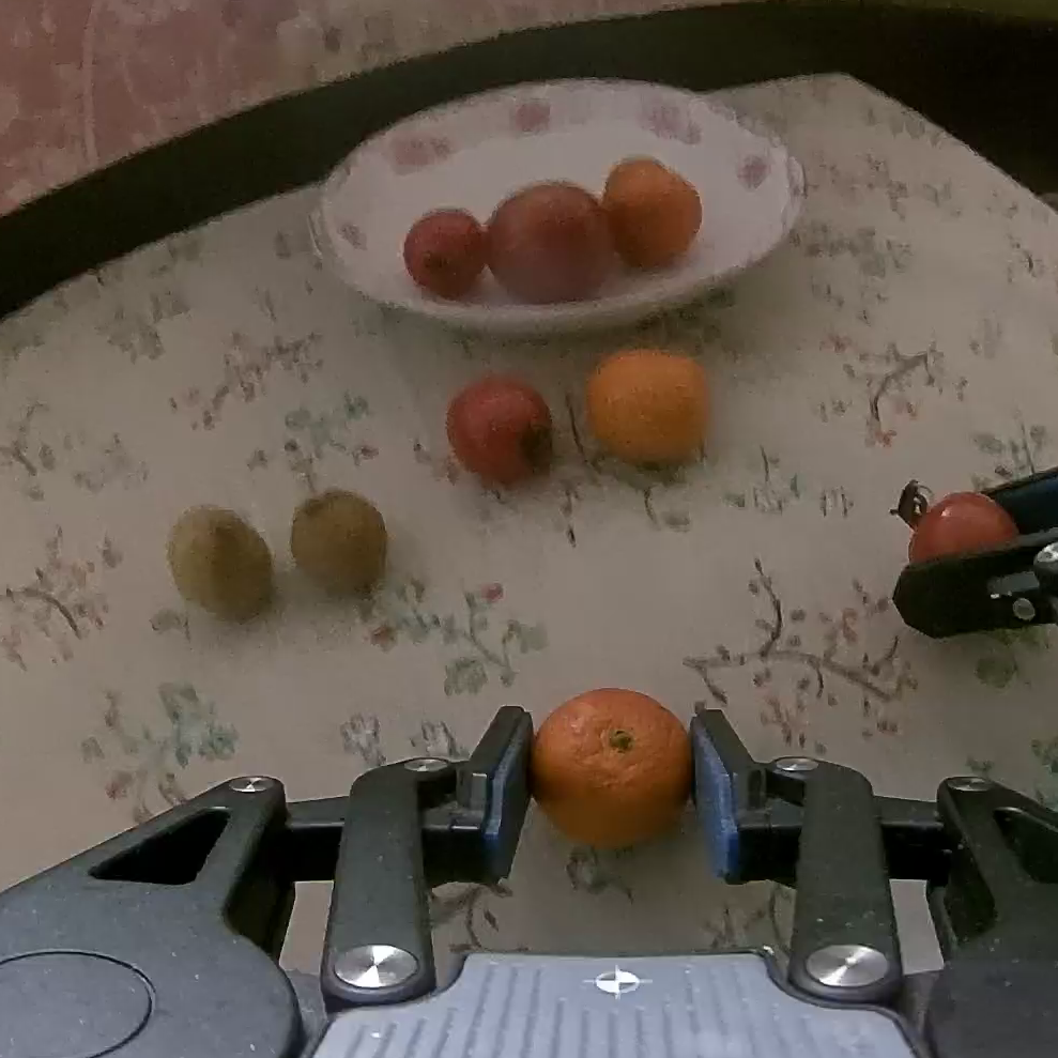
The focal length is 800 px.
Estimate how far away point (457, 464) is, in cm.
22.9
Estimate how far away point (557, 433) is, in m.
0.235
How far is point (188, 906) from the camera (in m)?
0.064
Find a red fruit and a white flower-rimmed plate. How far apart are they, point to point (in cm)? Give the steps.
Red fruit: pixel (496, 423), depth: about 21.0 cm
White flower-rimmed plate: pixel (472, 153), depth: about 31.8 cm
Difference in the image plane: about 14.2 cm
Depth difference = 31.8 - 21.0 = 10.8 cm
Total distance = sqrt(difference in the image plane^2 + depth difference^2) = sqrt(14.2^2 + 10.8^2) = 17.8 cm
